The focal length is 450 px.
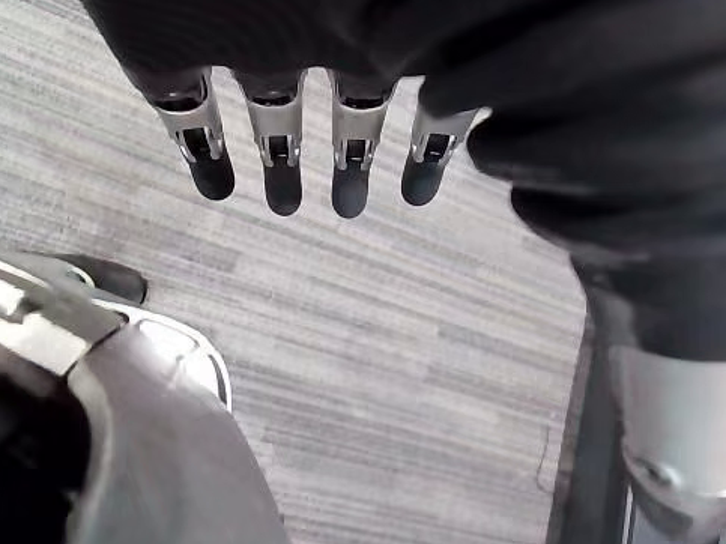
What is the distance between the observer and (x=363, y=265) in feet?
2.138

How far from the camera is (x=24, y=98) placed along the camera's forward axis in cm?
51.3

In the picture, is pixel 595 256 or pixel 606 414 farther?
pixel 606 414

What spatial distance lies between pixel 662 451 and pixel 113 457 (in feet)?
0.462

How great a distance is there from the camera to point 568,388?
0.743m

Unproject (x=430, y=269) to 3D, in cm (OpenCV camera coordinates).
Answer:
(10.0, -0.2, 69.0)

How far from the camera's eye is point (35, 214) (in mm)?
502

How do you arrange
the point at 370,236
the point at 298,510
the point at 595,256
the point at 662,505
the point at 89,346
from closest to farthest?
the point at 595,256, the point at 662,505, the point at 89,346, the point at 298,510, the point at 370,236

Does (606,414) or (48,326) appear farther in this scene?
(606,414)

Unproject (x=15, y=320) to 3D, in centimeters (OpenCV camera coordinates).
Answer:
(-14.2, 2.0, 17.7)

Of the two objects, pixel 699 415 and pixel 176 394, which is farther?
pixel 176 394

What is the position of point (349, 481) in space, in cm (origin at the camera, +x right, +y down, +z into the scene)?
(-1.8, 28.5, 59.6)

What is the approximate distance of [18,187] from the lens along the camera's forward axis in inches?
19.66

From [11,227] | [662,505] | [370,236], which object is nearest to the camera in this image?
[662,505]

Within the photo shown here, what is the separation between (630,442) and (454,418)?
1.973ft

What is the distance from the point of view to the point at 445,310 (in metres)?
0.689

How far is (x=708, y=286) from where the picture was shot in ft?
0.231

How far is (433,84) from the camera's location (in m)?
0.075

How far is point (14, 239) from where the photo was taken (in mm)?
490

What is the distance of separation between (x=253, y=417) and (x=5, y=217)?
14.33 inches

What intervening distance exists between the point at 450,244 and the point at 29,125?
560 millimetres

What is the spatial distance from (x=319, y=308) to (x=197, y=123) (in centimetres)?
49.4

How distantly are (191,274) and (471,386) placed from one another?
0.432m
